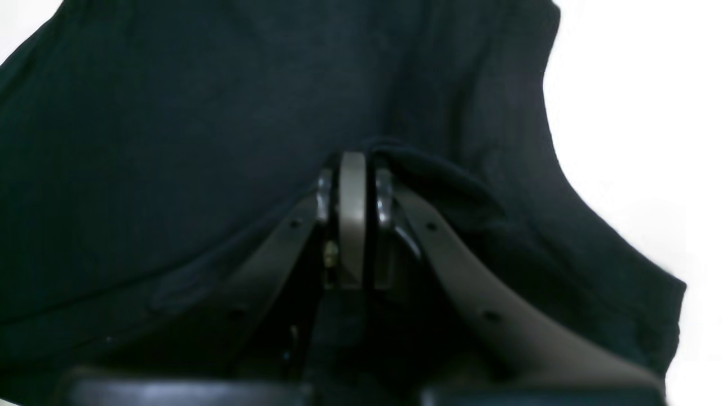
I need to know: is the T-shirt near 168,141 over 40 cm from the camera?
no
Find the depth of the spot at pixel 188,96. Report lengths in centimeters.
approx. 18 cm
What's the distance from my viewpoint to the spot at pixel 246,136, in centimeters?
approx. 18 cm
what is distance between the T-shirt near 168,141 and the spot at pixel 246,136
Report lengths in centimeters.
approx. 5 cm
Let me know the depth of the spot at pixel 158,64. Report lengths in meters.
approx. 0.18 m
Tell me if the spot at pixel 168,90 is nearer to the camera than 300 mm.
yes
